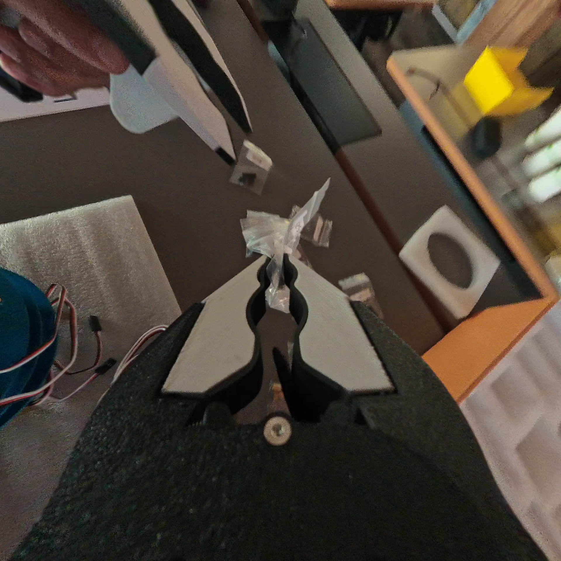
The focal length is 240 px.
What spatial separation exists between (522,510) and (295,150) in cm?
43.7

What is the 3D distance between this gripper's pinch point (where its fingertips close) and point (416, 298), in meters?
0.246

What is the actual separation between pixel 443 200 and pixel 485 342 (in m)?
0.244

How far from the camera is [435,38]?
2.701 m

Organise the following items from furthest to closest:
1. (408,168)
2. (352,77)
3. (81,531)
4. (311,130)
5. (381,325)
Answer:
(352,77) > (408,168) > (311,130) > (381,325) > (81,531)

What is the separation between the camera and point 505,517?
4.3cm

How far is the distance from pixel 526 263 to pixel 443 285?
32.47 inches

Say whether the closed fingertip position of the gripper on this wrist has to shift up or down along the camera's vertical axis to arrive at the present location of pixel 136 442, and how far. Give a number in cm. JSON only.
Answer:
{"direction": "down", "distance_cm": 5.2}

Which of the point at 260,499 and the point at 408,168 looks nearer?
the point at 260,499

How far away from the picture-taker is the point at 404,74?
36.04 inches

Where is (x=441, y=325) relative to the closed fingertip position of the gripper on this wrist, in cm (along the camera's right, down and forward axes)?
(21.8, 7.5, 16.5)

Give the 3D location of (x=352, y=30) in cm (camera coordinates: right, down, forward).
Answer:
(40.6, -140.7, 132.5)

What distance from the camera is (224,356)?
73mm

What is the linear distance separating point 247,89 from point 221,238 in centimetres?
23.8

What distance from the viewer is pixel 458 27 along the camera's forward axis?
2.762 m

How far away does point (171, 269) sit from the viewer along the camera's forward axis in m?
0.243

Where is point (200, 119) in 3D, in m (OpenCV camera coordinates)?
(-0.048, -0.095, 0.140)

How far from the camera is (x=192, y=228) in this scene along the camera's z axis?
26.1 cm

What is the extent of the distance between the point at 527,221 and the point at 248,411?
118.0 centimetres

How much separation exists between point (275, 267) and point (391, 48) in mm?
3458

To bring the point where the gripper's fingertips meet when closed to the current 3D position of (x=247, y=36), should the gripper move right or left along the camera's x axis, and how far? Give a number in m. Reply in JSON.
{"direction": "left", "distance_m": 0.051}

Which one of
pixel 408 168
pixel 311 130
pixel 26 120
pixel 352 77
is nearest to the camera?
pixel 26 120

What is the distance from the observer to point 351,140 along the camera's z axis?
363 millimetres

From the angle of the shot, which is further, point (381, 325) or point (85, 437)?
point (381, 325)

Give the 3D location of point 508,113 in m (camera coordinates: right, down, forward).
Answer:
(0.994, -0.727, 1.025)

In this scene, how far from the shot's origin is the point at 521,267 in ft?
2.903

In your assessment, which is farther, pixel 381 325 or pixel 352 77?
pixel 352 77
